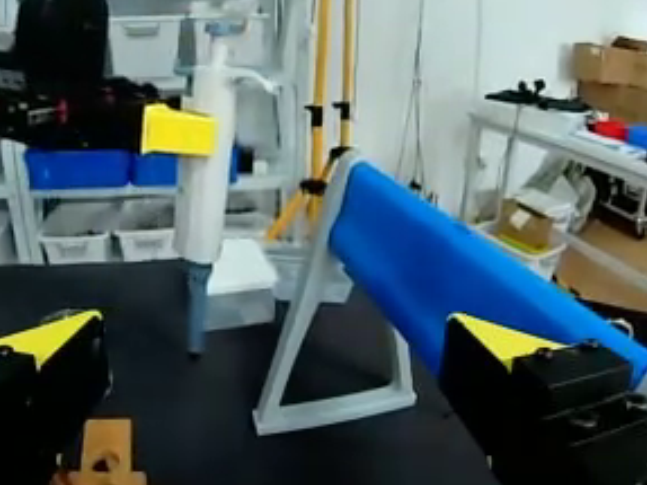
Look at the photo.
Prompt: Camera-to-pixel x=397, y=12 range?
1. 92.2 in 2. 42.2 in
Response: 1

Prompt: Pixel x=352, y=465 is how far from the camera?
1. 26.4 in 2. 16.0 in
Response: 2

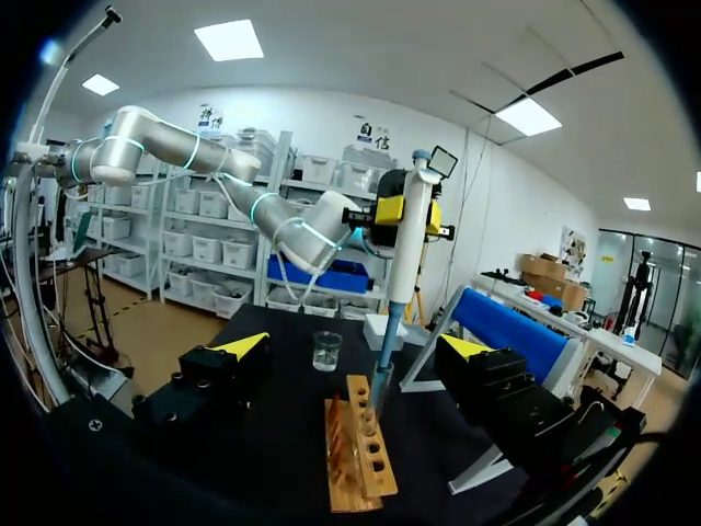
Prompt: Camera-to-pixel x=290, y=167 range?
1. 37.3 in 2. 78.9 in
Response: 2

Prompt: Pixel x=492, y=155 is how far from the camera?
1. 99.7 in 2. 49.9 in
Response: 1

